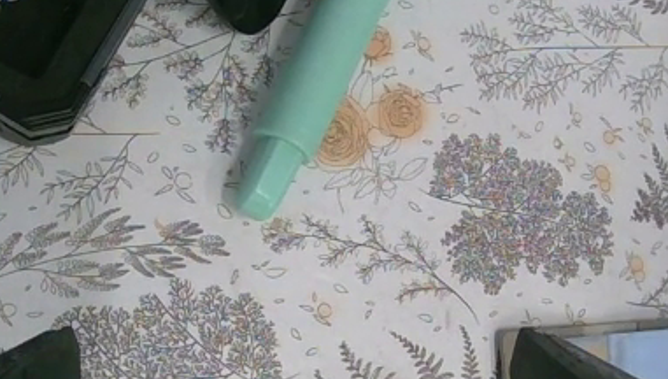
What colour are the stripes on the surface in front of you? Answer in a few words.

No stripes; it has a floral pattern.

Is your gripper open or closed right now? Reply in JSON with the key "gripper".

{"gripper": "open"}

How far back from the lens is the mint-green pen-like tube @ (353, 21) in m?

The mint-green pen-like tube @ (353, 21) sits about 0.375 metres away.

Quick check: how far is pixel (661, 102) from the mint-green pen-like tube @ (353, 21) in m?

I get 0.237 metres.

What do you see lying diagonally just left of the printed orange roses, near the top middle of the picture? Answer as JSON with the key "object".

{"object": "mint-green tube, like a marker or pen, with a narrower end"}

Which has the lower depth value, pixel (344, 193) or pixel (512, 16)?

pixel (344, 193)

